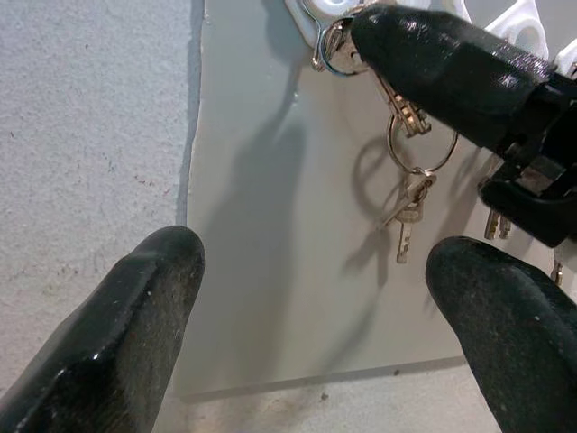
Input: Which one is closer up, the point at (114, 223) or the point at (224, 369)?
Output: point at (114, 223)
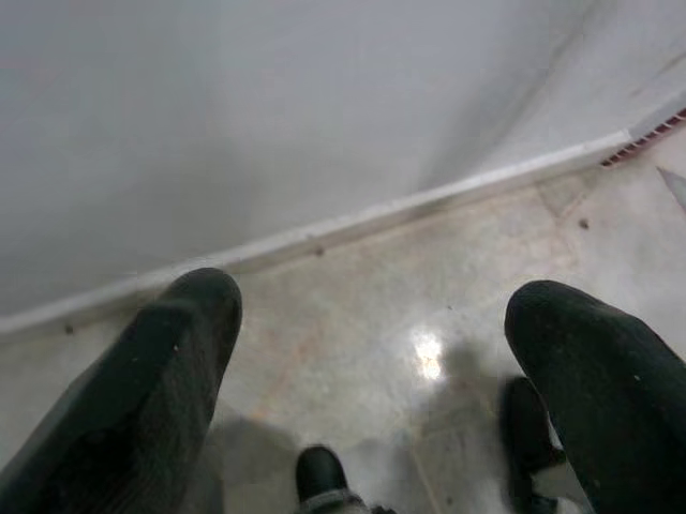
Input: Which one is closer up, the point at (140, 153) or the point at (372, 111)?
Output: point at (140, 153)
